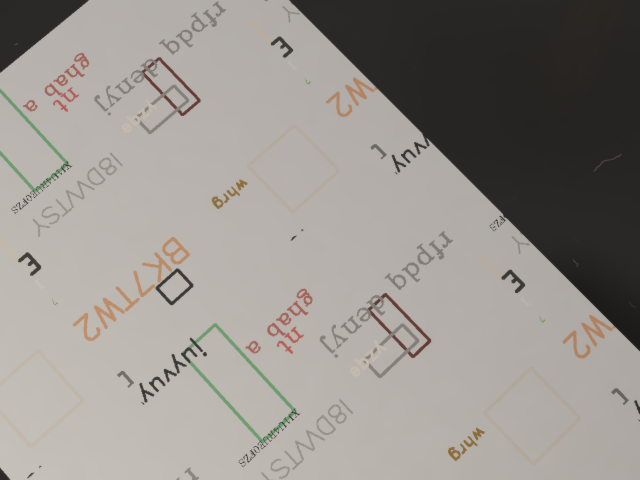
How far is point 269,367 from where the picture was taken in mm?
412

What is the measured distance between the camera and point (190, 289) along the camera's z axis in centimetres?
41.9

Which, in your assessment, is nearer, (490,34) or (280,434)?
(280,434)

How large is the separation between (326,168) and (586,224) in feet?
0.351

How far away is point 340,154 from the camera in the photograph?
432 mm

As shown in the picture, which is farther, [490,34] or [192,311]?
[490,34]

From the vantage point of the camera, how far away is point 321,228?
425 millimetres

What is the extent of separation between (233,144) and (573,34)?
15.0 cm

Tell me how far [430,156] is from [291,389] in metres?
0.110

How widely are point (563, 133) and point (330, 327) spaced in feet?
0.410

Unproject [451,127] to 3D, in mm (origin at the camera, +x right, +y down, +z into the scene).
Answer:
(54, -46, 436)

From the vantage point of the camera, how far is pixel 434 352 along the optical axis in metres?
0.415

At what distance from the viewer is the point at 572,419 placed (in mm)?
410

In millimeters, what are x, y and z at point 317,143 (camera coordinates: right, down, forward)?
(-1, -39, 433)

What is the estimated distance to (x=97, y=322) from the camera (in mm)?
415

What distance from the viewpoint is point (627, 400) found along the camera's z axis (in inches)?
16.20

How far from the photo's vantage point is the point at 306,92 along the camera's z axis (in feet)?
1.437

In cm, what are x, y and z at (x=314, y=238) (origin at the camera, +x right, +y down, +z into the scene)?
(-0.2, -0.1, 42.4)

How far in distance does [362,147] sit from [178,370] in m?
0.116

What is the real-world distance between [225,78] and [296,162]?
1.83 inches
